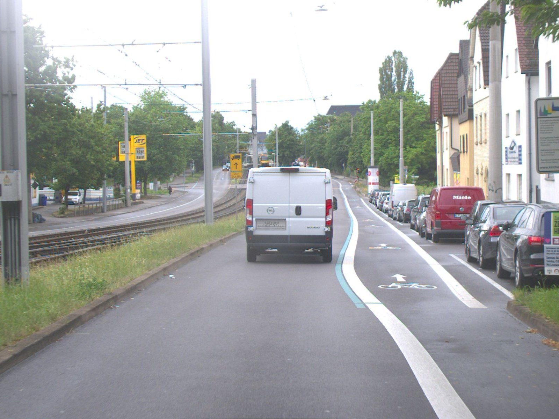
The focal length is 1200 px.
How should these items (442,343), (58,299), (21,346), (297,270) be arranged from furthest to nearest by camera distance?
(297,270), (58,299), (442,343), (21,346)

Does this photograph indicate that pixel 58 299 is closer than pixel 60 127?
Yes

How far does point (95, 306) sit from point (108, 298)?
1.15m

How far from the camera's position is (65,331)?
1251cm

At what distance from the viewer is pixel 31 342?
37.6 feet

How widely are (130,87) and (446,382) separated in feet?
121

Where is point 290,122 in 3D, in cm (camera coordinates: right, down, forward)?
(53, -435, 6039)

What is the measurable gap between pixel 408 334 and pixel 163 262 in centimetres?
1135

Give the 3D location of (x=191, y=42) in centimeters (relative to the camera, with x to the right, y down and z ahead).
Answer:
(-333, -634, 4553)

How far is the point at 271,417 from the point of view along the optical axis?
8414mm

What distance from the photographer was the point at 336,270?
25507 mm

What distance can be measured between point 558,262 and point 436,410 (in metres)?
7.90

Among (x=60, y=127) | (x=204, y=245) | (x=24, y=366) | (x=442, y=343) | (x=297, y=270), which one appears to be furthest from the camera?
(x=60, y=127)

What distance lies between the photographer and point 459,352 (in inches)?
476

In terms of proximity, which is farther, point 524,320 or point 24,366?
point 524,320

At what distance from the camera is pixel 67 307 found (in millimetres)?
14461

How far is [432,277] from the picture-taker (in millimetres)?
23108

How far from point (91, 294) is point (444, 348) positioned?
5.40 metres

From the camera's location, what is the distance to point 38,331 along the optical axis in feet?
39.9

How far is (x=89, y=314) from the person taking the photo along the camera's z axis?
14.0m

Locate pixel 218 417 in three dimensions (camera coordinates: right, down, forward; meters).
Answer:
(-0.42, 1.43, 8.31)

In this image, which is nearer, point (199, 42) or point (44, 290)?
point (44, 290)

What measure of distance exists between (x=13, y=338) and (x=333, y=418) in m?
4.12
